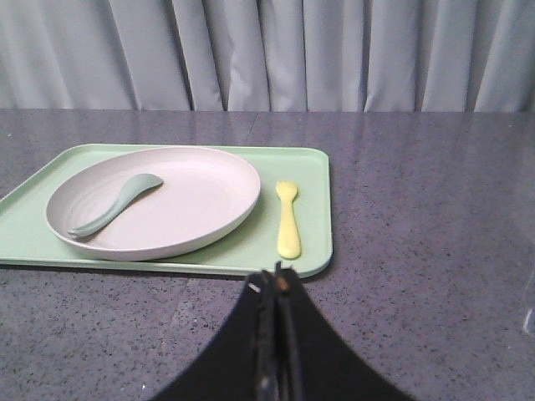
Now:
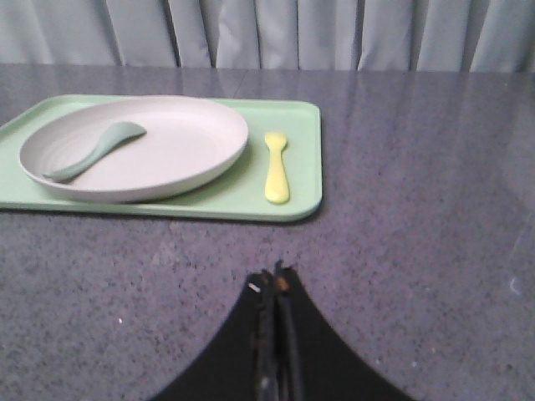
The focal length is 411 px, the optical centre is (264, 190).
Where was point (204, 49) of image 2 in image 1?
[216, 94]
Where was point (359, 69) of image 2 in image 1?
[366, 111]
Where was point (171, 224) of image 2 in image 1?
[189, 281]
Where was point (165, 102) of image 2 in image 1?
[181, 152]
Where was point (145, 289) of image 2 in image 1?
[165, 353]
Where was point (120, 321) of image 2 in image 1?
[143, 387]
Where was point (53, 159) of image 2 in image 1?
[76, 213]
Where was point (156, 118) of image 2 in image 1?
[172, 168]
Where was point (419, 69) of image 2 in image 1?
[424, 110]
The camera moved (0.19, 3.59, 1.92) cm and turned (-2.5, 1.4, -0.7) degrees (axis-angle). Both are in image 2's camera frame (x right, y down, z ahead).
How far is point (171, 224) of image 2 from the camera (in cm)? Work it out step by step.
Match in image 1: (189, 281)
Lens distortion: small
With the camera's turn undone = (189, 281) rotated by (2.5, -1.4, 0.7) degrees = (178, 262)
Shift in y = 262 - 224 = 38 px
Pixels from centre = 262 - 190 = 72 px
Depth = (focal length * move down - pixels from centre * move ahead) / shift = (411 * 3.59 - 72 * 1.92) / 38 = (1475.49 - 138.24) / 38 = 1337.25 / 38 = 35.2 cm
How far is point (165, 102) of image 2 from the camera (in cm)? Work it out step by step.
Match in image 1: (181, 152)
Lens distortion: small
With the camera's turn undone = (181, 152) rotated by (2.5, -1.4, 0.7) degrees = (171, 132)
Shift in y = 132 - 102 = 30 px
Pixels from centre = 132 - 190 = -58 px
Depth = (focal length * move down - pixels from centre * move ahead) / shift = (411 * 3.59 - (-58) * 1.92) / 30 = (1475.49 - (-111.36)) / 30 = 1586.85 / 30 = 52.9 cm
